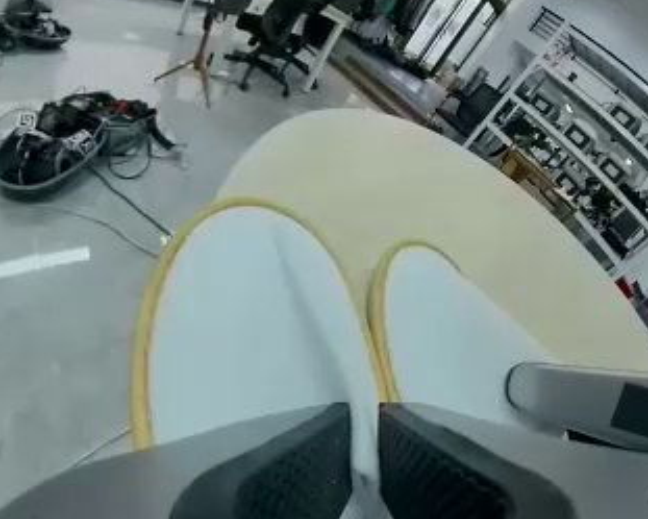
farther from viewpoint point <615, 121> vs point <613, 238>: point <613, 238>
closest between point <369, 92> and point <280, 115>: point <280, 115>
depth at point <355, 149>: 0.35m
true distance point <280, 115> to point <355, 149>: 1.95m
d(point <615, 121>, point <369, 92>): 2.76m
